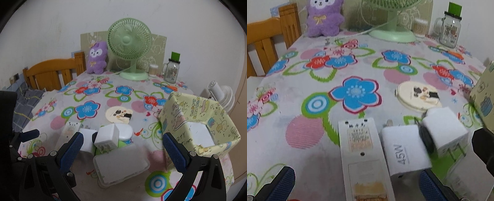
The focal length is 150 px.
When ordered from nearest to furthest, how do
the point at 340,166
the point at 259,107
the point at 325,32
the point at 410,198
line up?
the point at 410,198, the point at 340,166, the point at 259,107, the point at 325,32

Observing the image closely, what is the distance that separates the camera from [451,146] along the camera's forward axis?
135 mm

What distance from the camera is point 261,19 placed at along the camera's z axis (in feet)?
1.496

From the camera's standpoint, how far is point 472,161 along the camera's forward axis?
12.0 cm

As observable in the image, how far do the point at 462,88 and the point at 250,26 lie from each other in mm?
787

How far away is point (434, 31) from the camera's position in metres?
0.592

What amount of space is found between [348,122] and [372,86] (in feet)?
0.352

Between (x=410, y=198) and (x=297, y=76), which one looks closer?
(x=410, y=198)

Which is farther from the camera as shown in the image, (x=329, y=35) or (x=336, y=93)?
(x=329, y=35)

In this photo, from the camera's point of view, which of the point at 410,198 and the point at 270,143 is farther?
the point at 270,143

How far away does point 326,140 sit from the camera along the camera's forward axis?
17.4cm

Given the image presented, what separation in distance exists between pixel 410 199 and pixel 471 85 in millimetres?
313

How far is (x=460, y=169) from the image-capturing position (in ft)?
0.374

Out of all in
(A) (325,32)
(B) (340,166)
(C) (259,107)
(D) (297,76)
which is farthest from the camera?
(A) (325,32)

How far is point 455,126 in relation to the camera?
0.462ft

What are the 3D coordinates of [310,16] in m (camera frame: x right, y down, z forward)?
(-0.201, -0.310, 0.442)

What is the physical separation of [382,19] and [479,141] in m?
0.617

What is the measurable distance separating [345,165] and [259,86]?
268 millimetres

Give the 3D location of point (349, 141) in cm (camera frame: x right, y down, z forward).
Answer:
(-2.3, 4.4, 15.3)

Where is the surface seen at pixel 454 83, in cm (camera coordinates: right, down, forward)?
(19.2, -4.6, 30.3)

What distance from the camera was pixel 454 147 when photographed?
136mm

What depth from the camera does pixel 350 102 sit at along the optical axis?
22.8cm

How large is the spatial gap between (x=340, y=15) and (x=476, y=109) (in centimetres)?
49.6
